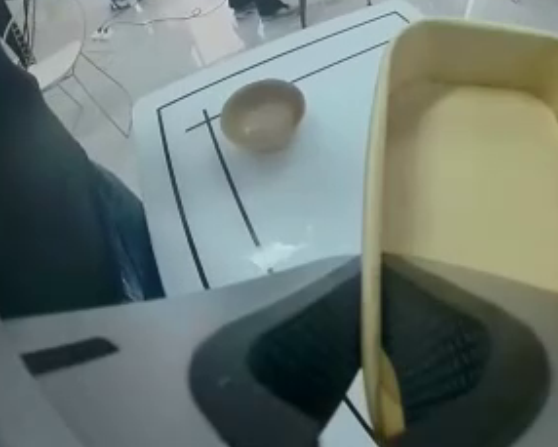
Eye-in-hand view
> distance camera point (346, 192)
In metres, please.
0.365 metres
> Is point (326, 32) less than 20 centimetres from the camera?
no
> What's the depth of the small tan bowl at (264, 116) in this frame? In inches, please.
16.7 inches
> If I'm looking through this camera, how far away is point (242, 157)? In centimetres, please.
41.9 centimetres
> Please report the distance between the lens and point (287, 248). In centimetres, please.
36.3 centimetres
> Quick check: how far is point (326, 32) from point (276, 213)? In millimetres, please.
364 millimetres
